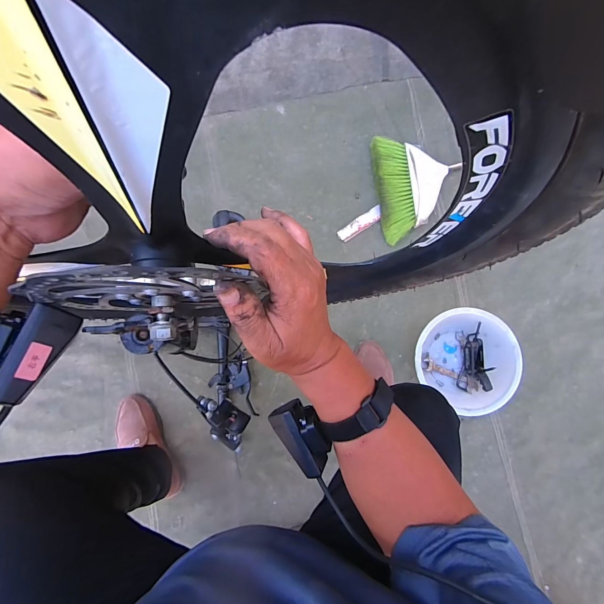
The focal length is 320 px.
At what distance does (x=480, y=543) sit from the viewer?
0.233 m

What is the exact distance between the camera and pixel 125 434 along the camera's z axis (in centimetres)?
77.2

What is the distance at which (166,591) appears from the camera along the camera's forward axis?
29.0cm

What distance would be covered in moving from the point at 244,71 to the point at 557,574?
4.988 ft

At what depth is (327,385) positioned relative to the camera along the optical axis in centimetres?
27.2

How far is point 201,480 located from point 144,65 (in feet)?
2.890

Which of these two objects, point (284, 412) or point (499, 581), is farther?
point (284, 412)

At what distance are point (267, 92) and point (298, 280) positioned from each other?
92.0 centimetres

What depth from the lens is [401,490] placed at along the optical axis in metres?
0.264

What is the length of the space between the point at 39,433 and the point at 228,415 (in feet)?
2.362

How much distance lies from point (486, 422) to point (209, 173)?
97.4 centimetres

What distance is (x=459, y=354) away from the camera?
801mm

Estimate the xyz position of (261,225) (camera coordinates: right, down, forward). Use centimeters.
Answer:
(-2.9, -5.6, 24.5)

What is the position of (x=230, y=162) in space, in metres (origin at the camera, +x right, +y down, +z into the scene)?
(-0.192, -0.379, 0.922)

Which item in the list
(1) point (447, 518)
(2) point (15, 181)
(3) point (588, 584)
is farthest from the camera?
(3) point (588, 584)

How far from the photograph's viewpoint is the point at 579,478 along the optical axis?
28.40 inches

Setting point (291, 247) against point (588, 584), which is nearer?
point (291, 247)

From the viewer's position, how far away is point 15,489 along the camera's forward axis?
0.390m

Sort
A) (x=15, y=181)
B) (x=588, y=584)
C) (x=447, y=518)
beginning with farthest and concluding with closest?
(x=588, y=584) → (x=447, y=518) → (x=15, y=181)

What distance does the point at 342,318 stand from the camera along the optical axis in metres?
0.830

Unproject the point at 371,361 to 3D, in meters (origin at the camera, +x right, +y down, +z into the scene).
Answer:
(0.173, 0.148, 0.773)

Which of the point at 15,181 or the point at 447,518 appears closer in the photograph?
the point at 15,181

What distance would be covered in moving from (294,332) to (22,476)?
1.362 ft
